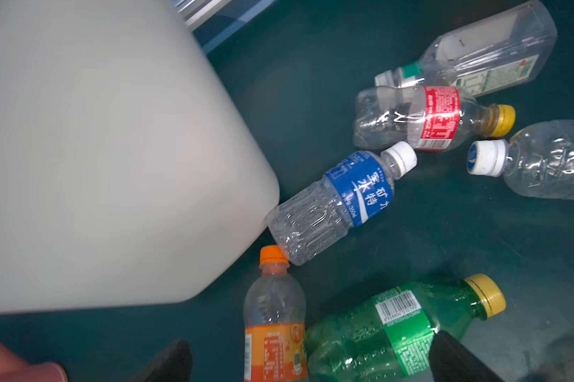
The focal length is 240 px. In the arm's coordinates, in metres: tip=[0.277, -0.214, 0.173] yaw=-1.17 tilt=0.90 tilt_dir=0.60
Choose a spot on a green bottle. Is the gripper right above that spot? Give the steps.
Green bottle: at (368, 345)
Where the gripper would land: (336, 335)
Gap right in the picture: about 0.024 m
Gap up in the picture: about -0.007 m
Picture right, in the arm's axes = (cos(yaw), sin(yaw)) = (cos(-1.17), sin(-1.17)) = (0.390, -0.921)
Picture up, in the arm's axes = (-sin(yaw), cos(yaw)) = (0.921, 0.390)
Move = gap right * picture right + gap up * picture up = 0.024 * (0.390, -0.921) + (-0.007) * (0.921, 0.390) = (0.003, -0.025) m
New position = tip + move = (0.277, -0.214) + (0.003, -0.025) = (0.280, -0.239) m
Distance to move = sqrt(0.003^2 + (-0.025)^2) = 0.025 m
Lined up (within 0.02 m)? 0.025 >= 0.02, so no
